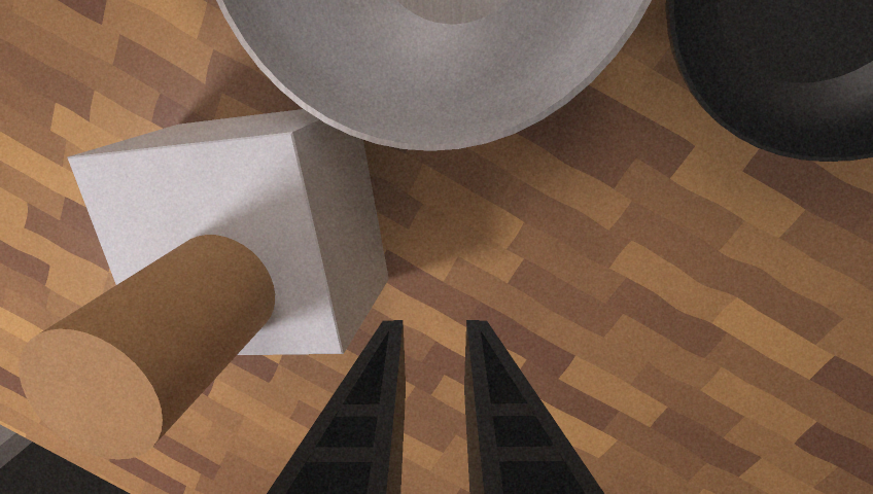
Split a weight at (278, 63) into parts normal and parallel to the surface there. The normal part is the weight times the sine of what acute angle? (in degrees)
5°

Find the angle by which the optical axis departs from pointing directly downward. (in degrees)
25°

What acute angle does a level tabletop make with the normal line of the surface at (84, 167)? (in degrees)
90°

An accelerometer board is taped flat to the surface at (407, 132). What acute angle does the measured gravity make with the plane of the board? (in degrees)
8°

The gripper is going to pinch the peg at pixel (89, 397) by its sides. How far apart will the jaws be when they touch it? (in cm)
4 cm

